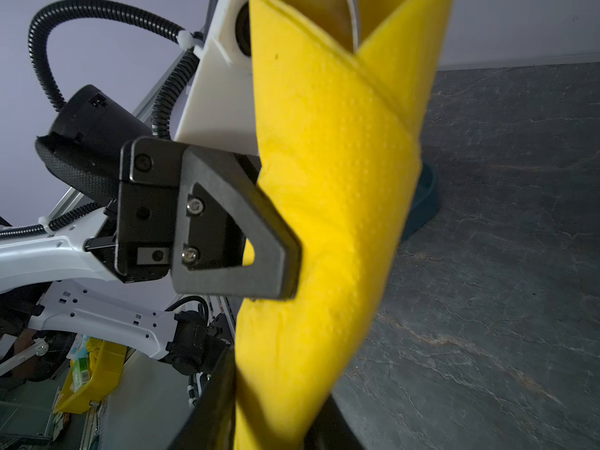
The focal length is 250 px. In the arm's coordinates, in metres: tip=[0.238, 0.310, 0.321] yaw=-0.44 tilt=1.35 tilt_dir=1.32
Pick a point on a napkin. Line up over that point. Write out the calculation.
Napkin: pixel (329, 195)
Spot straight below the gripper: (454, 449)
Offset right in the image ≈ 0.055 m (measured parallel to the ground, though from here the point appears left of the landing spot)
Offset up in the image ≈ 0.008 m
Image right, in the arm's axes = (cos(yaw), sin(yaw)) = (cos(-0.44), sin(-0.44)) = (0.905, -0.426)
Image up, in the arm's axes = (-sin(yaw), cos(yaw)) = (0.426, 0.905)
Move = offset right × image right + offset up × image up = 0.055 × (0.905, -0.426) + 0.008 × (0.426, 0.905) = (0.053, -0.016) m
Target = tip + move = (0.238, 0.310) + (0.053, -0.016) = (0.291, 0.294) m
Distance to move = √(0.053² + (-0.016)²) = 0.055 m
Lined up to begin with (within 0.02 m)? 0.055 ≥ 0.02, so no
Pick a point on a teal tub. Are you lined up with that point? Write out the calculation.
Teal tub: pixel (426, 195)
Spot straight below the gripper: (454, 449)
Offset right in the image ≈ 0.103 m (measured parallel to the ground, though from here the point appears left of the landing spot)
Offset up in the image ≈ 0.243 m
Image right, in the arm's axes = (cos(yaw), sin(yaw)) = (cos(-0.44), sin(-0.44)) = (0.905, -0.426)
Image up, in the arm's axes = (-sin(yaw), cos(yaw)) = (0.426, 0.905)
Move = offset right × image right + offset up × image up = 0.103 × (0.905, -0.426) + 0.243 × (0.426, 0.905) = (0.197, 0.176) m
Target = tip + move = (0.238, 0.310) + (0.197, 0.176) = (0.435, 0.486) m
Distance to move = √(0.197² + 0.176²) = 0.264 m
Lined up (within 0.02 m)? 0.264 ≥ 0.02, so no
